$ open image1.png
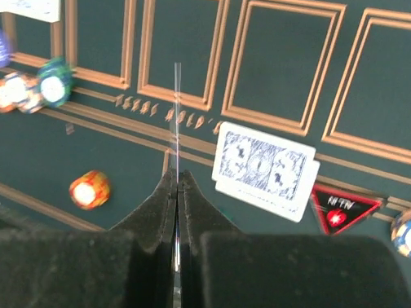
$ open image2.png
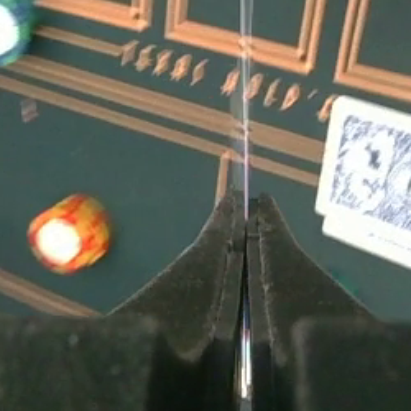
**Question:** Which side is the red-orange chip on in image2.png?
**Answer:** Left

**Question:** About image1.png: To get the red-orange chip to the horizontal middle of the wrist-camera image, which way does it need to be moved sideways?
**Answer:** Right

